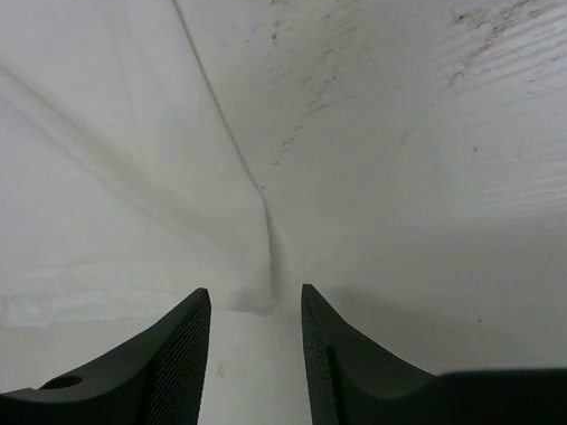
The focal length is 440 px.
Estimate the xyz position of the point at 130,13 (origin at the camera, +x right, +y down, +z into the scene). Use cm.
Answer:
(-7.3, -9.5, 21.3)

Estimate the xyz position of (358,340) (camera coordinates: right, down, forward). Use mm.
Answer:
(16, 28, 95)

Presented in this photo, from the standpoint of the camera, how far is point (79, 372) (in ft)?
0.26

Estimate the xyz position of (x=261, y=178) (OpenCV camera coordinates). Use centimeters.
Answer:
(-1.0, -1.4, 18.7)

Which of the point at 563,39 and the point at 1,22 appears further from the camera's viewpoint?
the point at 1,22

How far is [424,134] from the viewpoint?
0.15m

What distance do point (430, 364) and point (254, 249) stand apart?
8.4cm

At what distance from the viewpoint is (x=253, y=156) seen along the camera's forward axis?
0.19 m

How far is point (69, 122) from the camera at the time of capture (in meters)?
0.24

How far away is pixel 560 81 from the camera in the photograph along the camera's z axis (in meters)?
0.13

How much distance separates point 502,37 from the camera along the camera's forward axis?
0.14m

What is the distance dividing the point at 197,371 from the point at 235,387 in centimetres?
10.0

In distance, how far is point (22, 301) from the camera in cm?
29.8

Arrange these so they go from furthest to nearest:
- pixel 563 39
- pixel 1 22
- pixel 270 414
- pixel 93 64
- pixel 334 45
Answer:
1. pixel 1 22
2. pixel 93 64
3. pixel 270 414
4. pixel 334 45
5. pixel 563 39

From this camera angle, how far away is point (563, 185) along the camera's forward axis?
13.4 cm

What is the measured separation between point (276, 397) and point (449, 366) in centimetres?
8.0

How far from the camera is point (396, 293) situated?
0.16 meters

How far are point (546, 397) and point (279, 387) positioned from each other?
17.8cm

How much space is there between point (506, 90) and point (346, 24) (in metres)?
0.06

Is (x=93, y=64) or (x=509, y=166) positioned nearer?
(x=509, y=166)

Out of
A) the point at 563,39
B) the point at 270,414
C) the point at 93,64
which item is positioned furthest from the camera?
the point at 93,64

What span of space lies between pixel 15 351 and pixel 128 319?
14.0cm

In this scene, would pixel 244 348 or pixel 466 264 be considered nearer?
pixel 466 264
